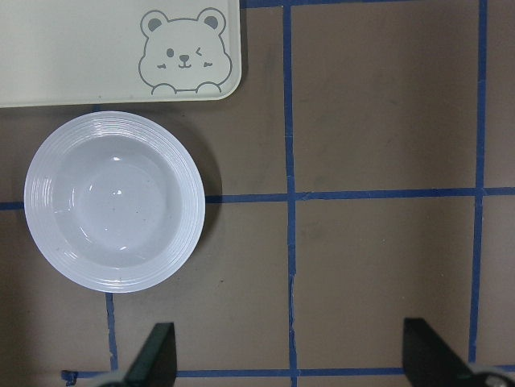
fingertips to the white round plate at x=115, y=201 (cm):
19.9 left, 1.8 up, 32.4 forward
